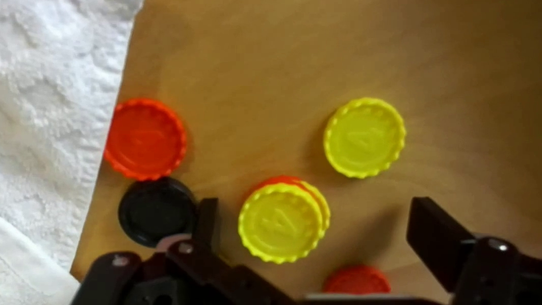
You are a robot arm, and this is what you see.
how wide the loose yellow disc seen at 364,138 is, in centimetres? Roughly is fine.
3 centimetres

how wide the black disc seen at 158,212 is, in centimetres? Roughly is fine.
3 centimetres

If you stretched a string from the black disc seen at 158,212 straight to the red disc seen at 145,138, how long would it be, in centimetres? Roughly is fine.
3 centimetres

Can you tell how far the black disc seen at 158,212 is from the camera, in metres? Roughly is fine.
0.15 metres

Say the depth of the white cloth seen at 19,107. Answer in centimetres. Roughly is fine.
12 centimetres

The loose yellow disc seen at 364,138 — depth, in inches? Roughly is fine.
6 inches

